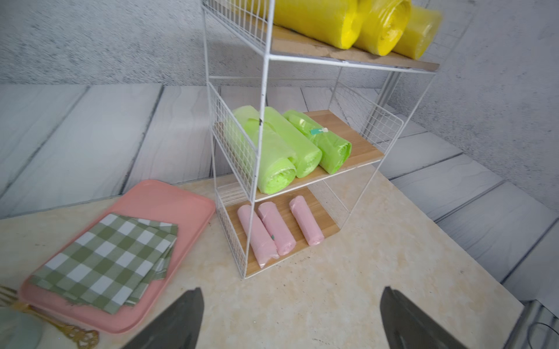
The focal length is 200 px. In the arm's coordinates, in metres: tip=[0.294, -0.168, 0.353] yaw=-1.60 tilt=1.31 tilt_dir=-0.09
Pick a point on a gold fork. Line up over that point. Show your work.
Gold fork: at (72, 332)
Spot straight below the gripper: below the picture
Gap right in the picture ≈ -0.277 m
Gap up in the picture ≈ 0.048 m
Picture right, in the arm's axes = (cos(yaw), sin(yaw)) = (cos(-1.60), sin(-1.60)) = (-0.029, -1.000)
Picture up, in the arm's axes = (-sin(yaw), cos(yaw)) = (1.000, -0.029)
Move = gap right · picture right + gap up · picture up = -0.277 · (-0.029, -1.000) + 0.048 · (1.000, -0.029) = (0.056, 0.276) m
Target = tip + move = (0.294, -0.168) + (0.056, 0.276) = (0.350, 0.108) m
Distance to move = √(0.056² + 0.276²) = 0.282 m
Lined up already (within 0.02 m)? 0.282 ≥ 0.02, so no
